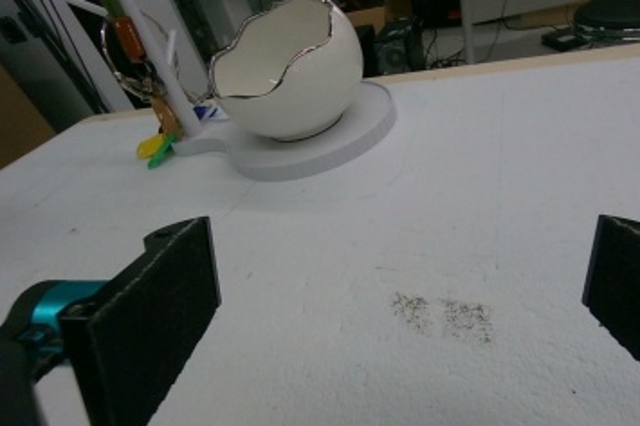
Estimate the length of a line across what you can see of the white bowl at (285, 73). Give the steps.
True size: about 12.0 cm
Edges: (223, 106), (355, 40)
Size in the image = sqrt((355 - 223)^2 + (106 - 40)^2) = 148 px
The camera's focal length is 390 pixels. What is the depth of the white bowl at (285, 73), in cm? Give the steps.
Depth = focal length * true size / size in the image = 390 * 12.0 / 148 = 31.6 cm
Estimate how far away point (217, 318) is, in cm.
22.9
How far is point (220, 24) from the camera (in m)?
2.806
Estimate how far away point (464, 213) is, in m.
0.246
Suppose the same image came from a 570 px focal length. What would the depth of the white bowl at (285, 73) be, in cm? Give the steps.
Depth = focal length * true size / size in the image = 570 * 12.0 / 148 = 46.2 cm
